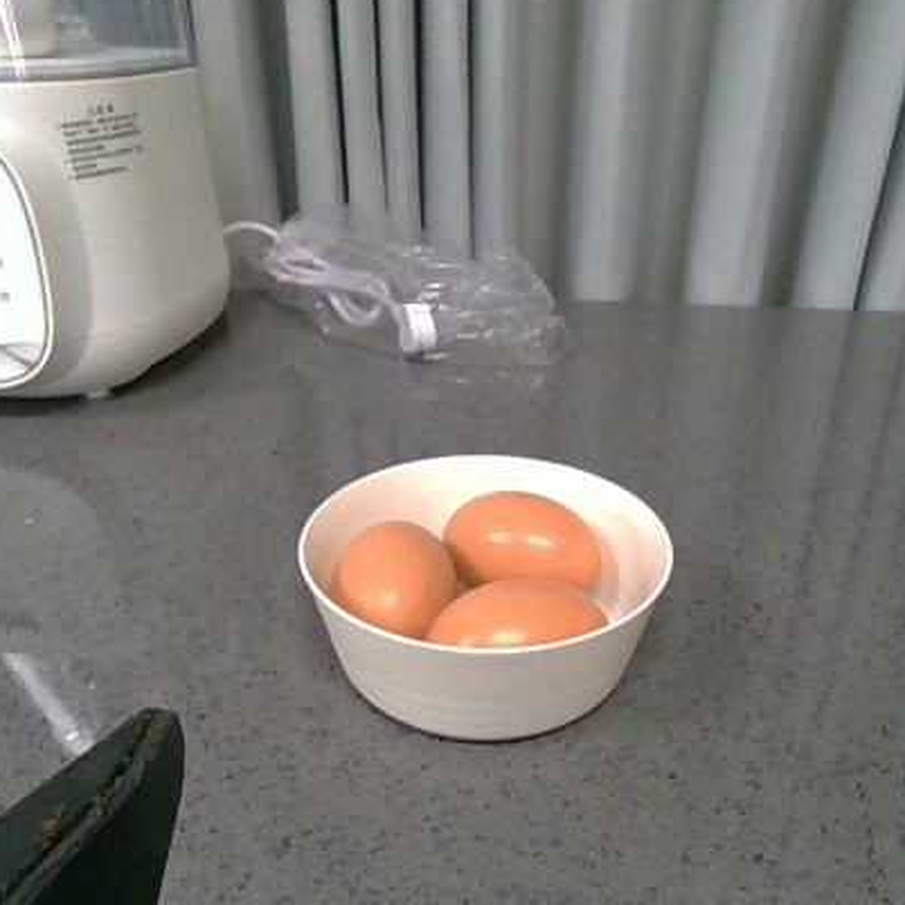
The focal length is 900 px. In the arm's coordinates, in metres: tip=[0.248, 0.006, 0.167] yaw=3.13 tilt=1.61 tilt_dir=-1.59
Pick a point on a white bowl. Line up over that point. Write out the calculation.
White bowl: at (514, 687)
Spot straight below the gripper: below the image
Error right in the image: about 0.005 m
Error up in the image: about 0.122 m
Image right, in the arm's axes = (cos(yaw), sin(yaw)) = (cos(3.13), sin(3.13)) = (-1.000, 0.012)
Image up, in the arm's axes = (-sin(yaw), cos(yaw)) = (-0.012, -1.000)
Move = error right * image right + error up * image up = 0.005 * (-1.000, 0.012) + 0.122 * (-0.012, -1.000) = (-0.006, -0.122) m
Goal = tip + move = (0.248, 0.006) + (-0.006, -0.122) = (0.242, -0.116) m
Distance to move = sqrt((-0.006)^2 + (-0.122)^2) = 0.122 m
Lined up already (within 0.02 m)? 0.122 >= 0.02, so no
